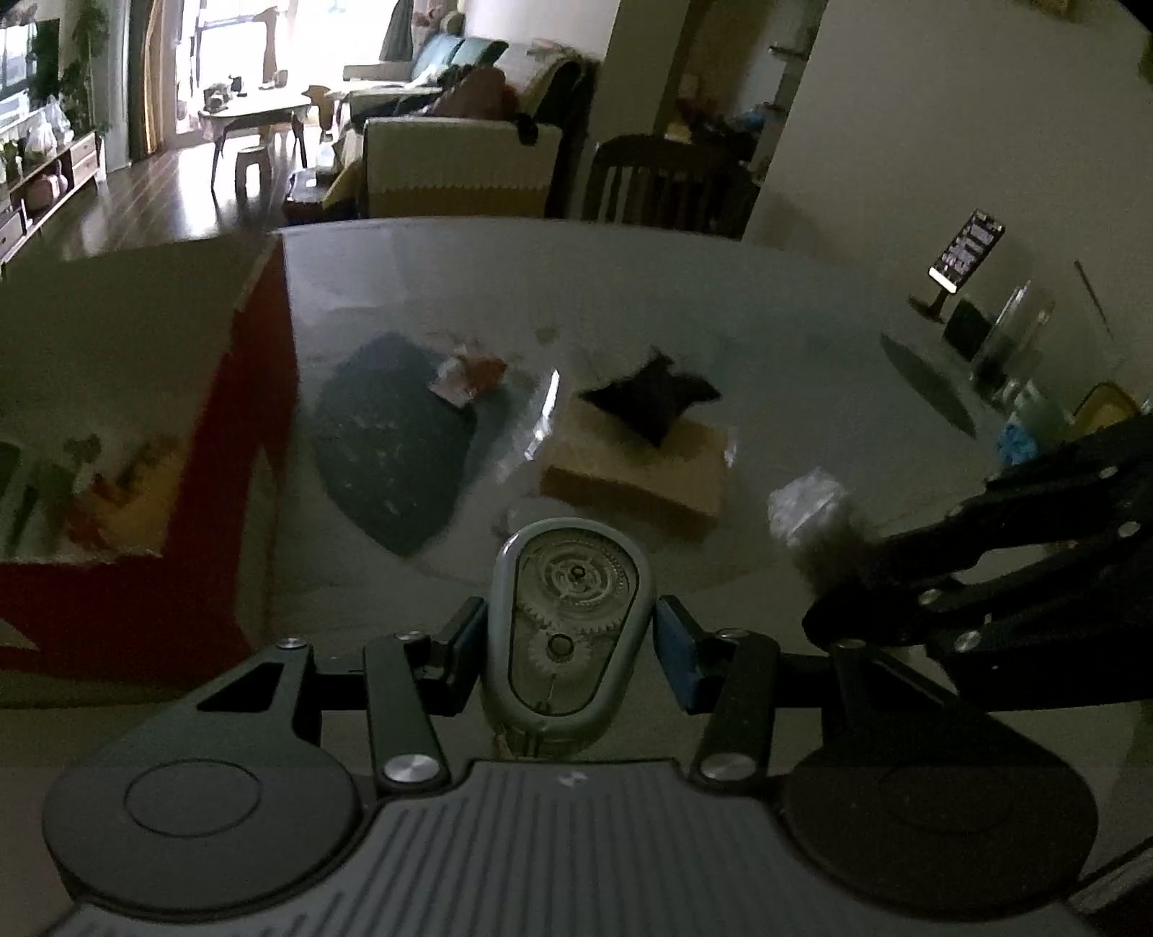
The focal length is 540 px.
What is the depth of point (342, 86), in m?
2.830
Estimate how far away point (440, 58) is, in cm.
257.1
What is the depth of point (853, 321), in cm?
58.3
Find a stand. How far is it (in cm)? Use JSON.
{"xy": [932, 306], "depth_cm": 73.6}
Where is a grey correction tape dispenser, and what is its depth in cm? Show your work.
Pixel: (570, 620)
Endpoints: (488, 624), (637, 652)
Size in the image = sqrt((637 - 488)^2 + (652 - 624)^2) = 152 px
Physical size ≈ 4.0 cm
Depth = focal length * physical size / size in the image = 540 * 4.0 / 152 = 14.2 cm
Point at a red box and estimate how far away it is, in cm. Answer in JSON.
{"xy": [145, 433], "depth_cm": 24.9}
